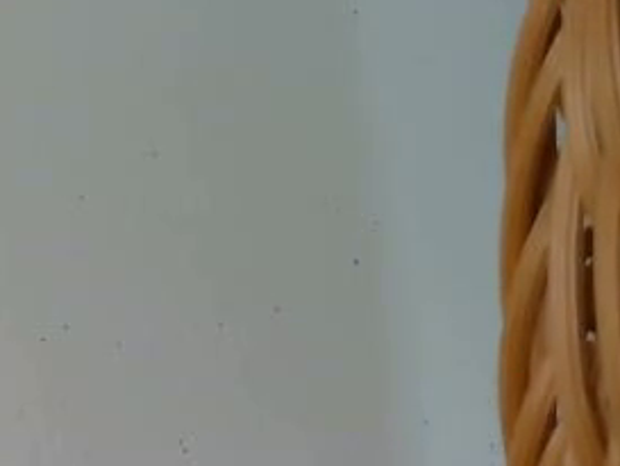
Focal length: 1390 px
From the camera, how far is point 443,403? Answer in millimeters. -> Approximately 364 mm.
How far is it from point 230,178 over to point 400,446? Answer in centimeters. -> Approximately 8.0 cm.
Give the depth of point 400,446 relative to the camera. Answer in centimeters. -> Approximately 35.5 cm.
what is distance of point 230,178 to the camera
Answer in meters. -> Approximately 0.341 m.
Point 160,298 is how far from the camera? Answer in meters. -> Approximately 0.330 m.
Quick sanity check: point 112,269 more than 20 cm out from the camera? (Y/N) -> Y.
